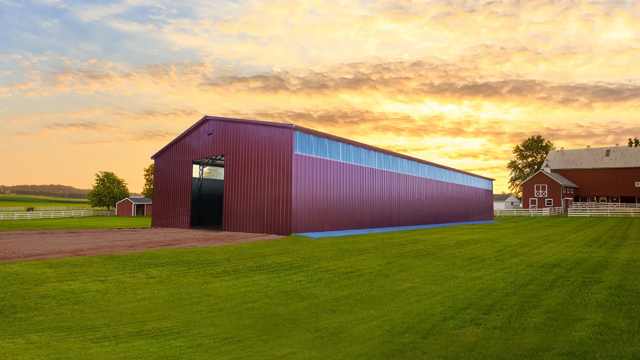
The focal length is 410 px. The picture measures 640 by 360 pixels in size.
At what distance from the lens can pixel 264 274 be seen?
10.4m

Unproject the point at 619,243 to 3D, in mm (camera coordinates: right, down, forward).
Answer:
(13485, 2843, 18445)

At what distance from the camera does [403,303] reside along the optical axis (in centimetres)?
765

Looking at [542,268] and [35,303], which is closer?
[35,303]

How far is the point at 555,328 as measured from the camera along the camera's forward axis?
6.29 meters

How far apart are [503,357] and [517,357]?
6.8 inches

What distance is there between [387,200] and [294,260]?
18930 millimetres

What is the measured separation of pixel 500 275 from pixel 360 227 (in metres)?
17.1

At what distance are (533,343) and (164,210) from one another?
2900 cm

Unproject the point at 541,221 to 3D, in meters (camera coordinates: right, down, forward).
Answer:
(21.90, 4.11, 40.55)

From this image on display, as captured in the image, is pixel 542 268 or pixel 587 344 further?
pixel 542 268

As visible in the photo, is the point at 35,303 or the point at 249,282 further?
the point at 249,282

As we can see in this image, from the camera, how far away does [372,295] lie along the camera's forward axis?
8244 millimetres

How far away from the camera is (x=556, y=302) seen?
7.75 meters

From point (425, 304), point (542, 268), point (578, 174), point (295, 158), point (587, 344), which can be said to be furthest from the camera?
point (578, 174)

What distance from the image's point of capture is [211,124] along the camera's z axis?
2674 centimetres

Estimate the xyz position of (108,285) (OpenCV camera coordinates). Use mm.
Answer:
(-4747, 2382, 9129)

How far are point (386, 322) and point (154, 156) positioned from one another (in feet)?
95.7

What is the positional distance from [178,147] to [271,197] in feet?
36.1

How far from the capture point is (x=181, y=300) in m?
7.96

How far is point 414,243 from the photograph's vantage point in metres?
17.6

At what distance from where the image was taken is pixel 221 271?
1074cm

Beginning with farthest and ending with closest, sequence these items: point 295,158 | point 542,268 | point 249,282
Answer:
point 295,158 → point 542,268 → point 249,282
